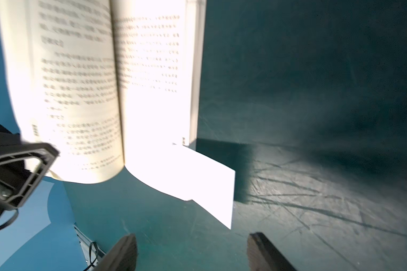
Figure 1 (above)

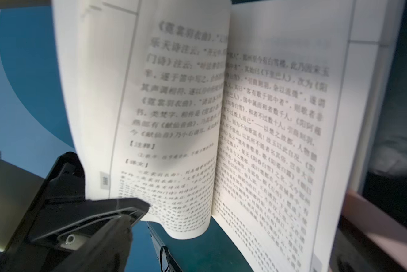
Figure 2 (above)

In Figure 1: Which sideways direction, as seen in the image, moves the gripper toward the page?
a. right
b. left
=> b. left
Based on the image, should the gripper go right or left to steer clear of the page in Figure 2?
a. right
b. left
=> b. left
